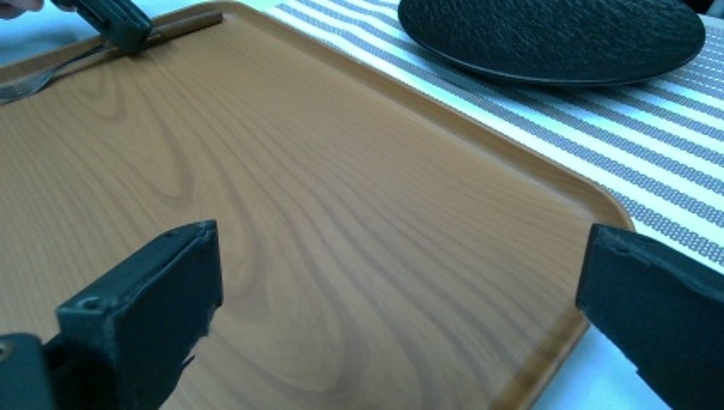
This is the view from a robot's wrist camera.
Q: What is the depth value of the spot at pixel (57, 229) (centimetres)? Just the number.
A: 18.0
Q: depth from camera for the fork at (28, 86)
(in centimetres) Just the number.
A: 26.6
Q: Less than 50 cm between the lens and the spot at pixel (344, 103)? Write 1 for yes and 0 for no.
A: 1
